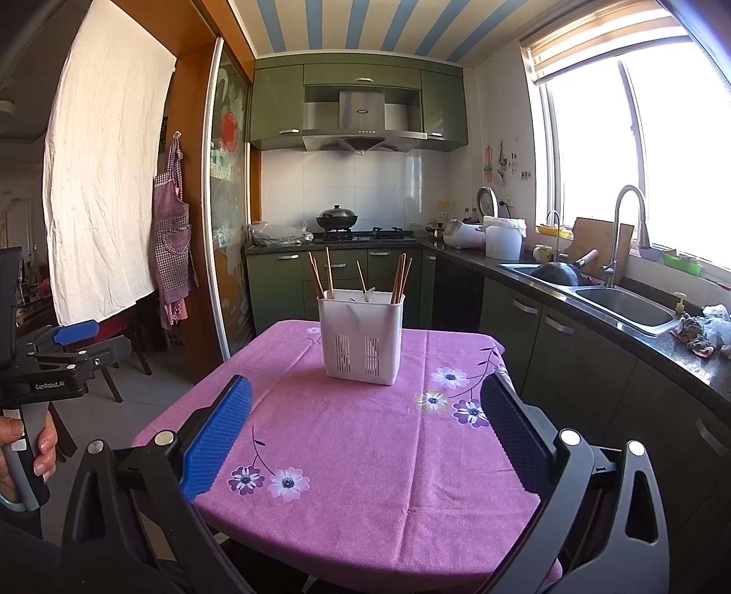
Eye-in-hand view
Q1. In camera depth, does carrying the flowered pink cloth at pixel (371,487) to the basket at pixel (361,335) take it farther from the lens or closer to the lens?
A1. Farther.

Q2. To bring the flowered pink cloth at pixel (371,487) over to the basket at pixel (361,335), does the robot need to move it down or up in the image?
A2. Up.

Q3. Given a maximum jaw aperture of 0.2 meters, is the basket at pixel (361,335) too wide to be grasped between the jaws? (yes/no)
A3. No.

